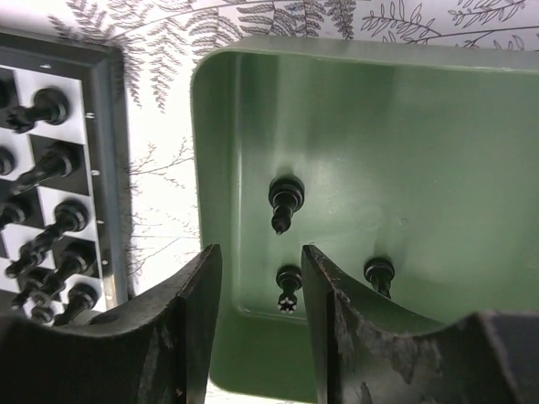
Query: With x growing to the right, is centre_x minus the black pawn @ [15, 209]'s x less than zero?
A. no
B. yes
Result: A.
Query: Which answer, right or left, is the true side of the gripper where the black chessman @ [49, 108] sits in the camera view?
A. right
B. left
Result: B.
